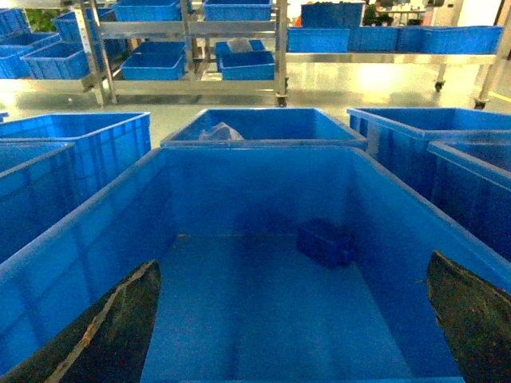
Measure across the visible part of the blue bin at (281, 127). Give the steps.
Actual span ≈ 34.4 cm
Edge pixels: (185, 126), (350, 128)
Span in the image = √((350 − 185)² + (128 − 126)²) = 165 px
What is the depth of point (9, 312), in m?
0.191
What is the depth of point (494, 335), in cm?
7.4
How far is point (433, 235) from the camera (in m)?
0.271
